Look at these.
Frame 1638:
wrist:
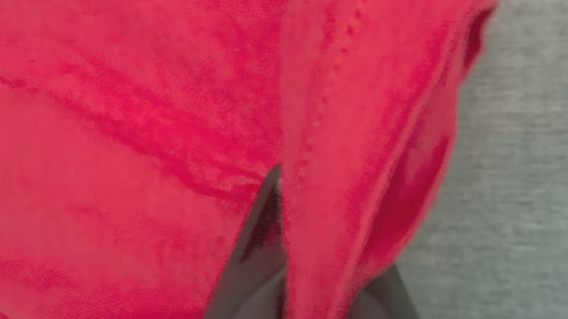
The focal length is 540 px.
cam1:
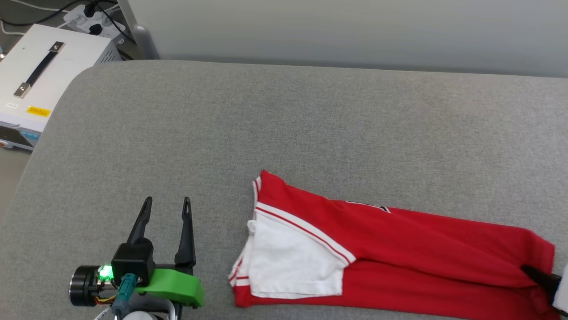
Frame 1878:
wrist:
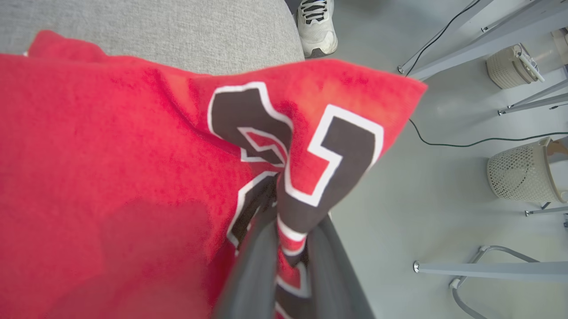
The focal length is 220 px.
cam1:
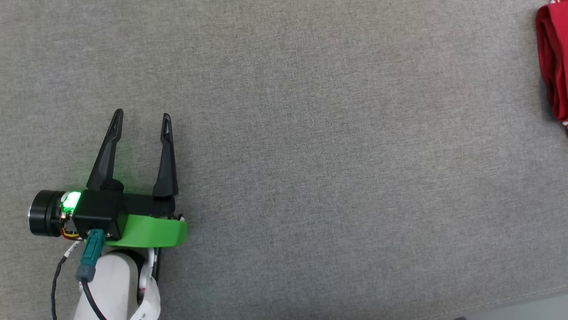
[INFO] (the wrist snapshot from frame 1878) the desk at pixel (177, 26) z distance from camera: 7.0 inches.
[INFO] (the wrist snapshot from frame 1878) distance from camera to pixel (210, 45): 7.5 inches.
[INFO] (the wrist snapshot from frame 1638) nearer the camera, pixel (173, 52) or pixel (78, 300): Pixel (173, 52).
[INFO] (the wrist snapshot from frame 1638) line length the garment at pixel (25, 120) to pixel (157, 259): 1.9 inches.
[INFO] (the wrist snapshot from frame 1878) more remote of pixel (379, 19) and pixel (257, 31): Pixel (379, 19).
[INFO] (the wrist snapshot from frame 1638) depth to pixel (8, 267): 5.4 inches.
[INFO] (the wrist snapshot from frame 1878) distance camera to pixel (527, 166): 34.0 inches.
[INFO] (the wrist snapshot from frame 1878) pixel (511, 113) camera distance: 45.8 inches.
